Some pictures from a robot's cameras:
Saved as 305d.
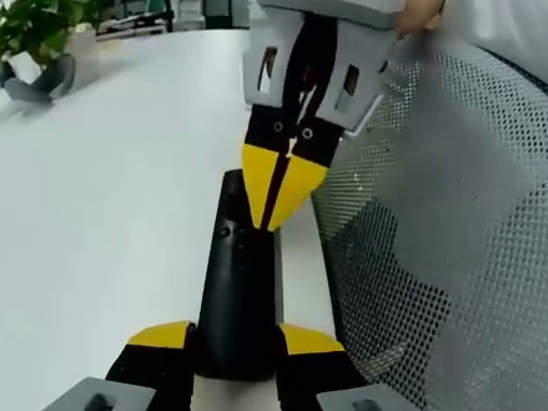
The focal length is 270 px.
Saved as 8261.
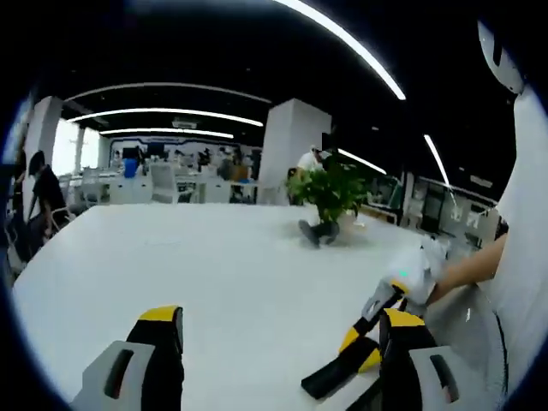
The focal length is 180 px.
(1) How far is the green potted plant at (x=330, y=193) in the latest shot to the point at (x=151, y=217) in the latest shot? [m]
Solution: 0.788 meters
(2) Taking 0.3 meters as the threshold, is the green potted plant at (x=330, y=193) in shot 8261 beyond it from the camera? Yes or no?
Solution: yes
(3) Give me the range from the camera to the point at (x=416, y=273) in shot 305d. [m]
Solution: 0.141 meters
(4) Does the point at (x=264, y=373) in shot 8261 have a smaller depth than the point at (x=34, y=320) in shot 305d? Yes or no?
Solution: no
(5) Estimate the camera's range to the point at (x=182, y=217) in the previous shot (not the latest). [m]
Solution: 0.184 meters
